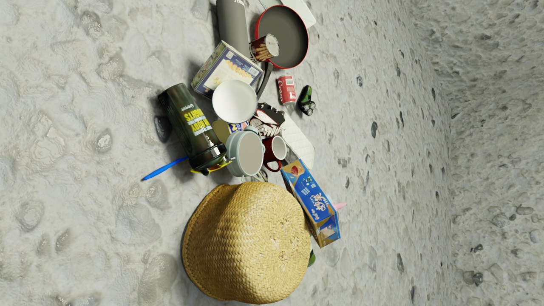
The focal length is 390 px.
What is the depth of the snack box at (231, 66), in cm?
104.2
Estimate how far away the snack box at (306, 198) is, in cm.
108.9
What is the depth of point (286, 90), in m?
1.311
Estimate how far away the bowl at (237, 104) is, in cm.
102.5
